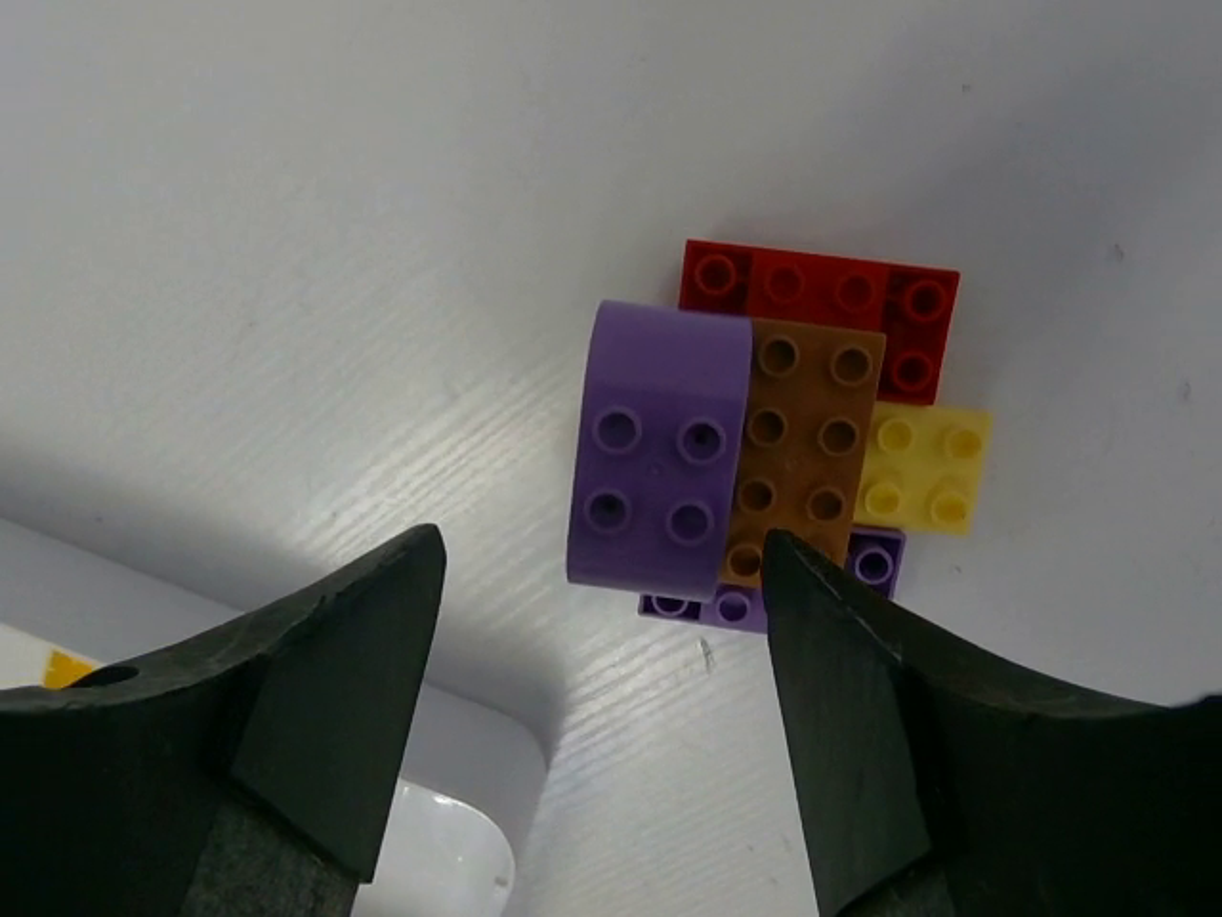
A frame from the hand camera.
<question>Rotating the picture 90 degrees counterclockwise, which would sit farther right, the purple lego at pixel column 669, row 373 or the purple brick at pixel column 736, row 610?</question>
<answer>the purple brick</answer>
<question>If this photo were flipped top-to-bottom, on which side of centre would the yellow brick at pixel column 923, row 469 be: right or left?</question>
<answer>right</answer>
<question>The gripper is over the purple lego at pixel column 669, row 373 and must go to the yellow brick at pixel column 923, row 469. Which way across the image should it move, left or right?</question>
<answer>right</answer>
